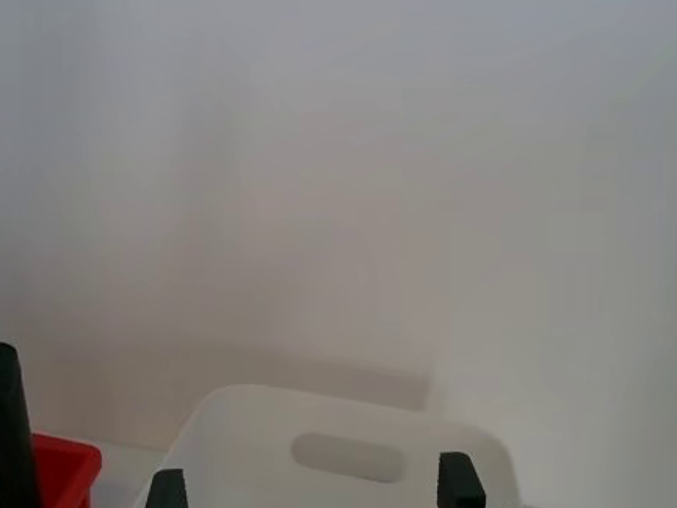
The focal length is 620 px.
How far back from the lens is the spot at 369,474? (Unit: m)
It's roughly 0.416 m from the lens.
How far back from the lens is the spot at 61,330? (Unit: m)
It's roughly 0.479 m from the lens.
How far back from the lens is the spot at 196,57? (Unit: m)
It's roughly 0.401 m from the lens.
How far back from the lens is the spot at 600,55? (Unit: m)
It's roughly 0.383 m from the lens.
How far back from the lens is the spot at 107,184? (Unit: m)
It's roughly 0.435 m from the lens.
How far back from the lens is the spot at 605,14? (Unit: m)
It's roughly 0.375 m from the lens.
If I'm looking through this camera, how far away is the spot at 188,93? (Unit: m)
The spot at 188,93 sits about 0.409 m away.
